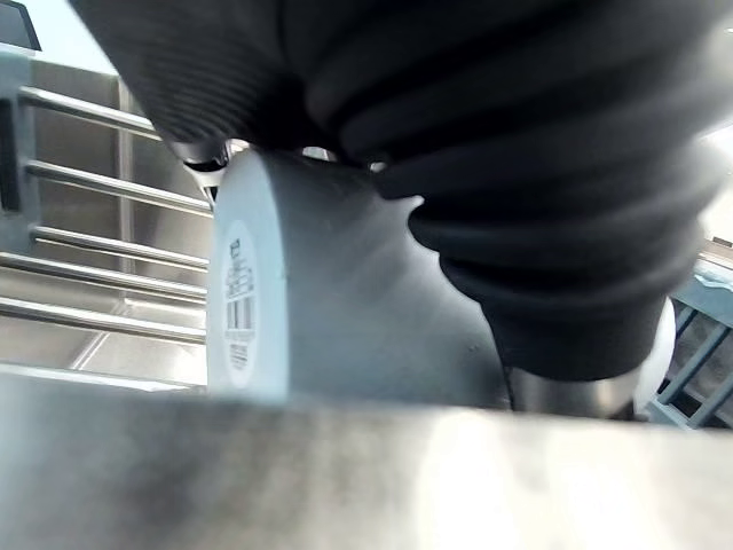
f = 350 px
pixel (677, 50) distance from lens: 1.6 inches.
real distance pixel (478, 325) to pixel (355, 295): 1.2 inches.
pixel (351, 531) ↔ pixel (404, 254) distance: 2.2 inches.
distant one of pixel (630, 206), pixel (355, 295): Pixel (355, 295).
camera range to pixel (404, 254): 3.3 inches.
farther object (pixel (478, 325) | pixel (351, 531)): Pixel (478, 325).
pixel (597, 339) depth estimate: 2.6 inches.
